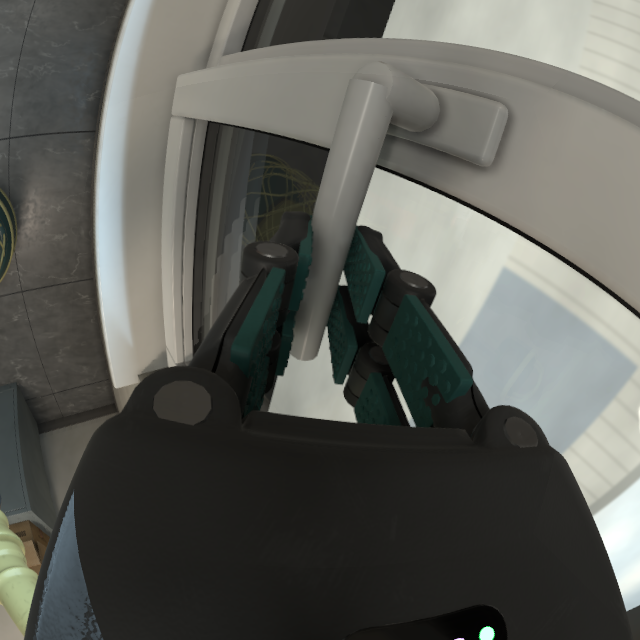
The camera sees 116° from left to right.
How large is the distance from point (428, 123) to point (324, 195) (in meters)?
0.053

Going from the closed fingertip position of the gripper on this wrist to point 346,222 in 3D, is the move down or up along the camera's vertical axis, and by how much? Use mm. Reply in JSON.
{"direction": "up", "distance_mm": 22}

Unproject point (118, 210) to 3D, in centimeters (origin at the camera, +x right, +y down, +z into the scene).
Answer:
(-31.9, -17.3, 40.8)

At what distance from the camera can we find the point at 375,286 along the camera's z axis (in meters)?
0.096

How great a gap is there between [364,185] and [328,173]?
0.043 ft

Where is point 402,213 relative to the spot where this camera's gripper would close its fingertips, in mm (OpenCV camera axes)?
(553, -702, 1857)

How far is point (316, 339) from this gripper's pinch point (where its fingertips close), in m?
0.026

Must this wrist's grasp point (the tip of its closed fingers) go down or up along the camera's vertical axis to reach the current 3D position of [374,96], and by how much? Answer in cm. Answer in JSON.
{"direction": "up", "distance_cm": 5.9}

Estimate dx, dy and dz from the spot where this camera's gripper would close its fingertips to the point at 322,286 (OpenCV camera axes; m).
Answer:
(0.000, -0.001, -0.004)

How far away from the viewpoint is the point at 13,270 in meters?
1.054

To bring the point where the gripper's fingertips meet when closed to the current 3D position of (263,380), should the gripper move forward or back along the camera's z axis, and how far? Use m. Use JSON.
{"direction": "back", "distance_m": 0.037}

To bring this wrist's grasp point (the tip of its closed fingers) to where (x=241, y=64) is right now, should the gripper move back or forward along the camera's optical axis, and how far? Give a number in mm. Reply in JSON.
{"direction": "forward", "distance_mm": 75}

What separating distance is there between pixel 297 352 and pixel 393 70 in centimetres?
12.3

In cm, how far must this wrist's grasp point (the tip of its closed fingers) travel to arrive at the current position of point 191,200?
35.6

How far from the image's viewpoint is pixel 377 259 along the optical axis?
0.332 ft

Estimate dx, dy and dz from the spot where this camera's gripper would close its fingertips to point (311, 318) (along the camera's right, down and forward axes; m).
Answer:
(-0.004, 0.012, 0.006)

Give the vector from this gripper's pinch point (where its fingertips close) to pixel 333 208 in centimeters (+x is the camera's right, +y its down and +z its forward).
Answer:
(0.4, -2.6, -2.3)

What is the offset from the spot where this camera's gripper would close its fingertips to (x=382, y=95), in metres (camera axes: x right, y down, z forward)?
(0.020, -0.060, -0.046)

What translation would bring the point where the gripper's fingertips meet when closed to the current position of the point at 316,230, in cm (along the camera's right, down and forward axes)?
(-0.2, -2.0, -1.6)

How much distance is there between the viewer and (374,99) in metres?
0.083
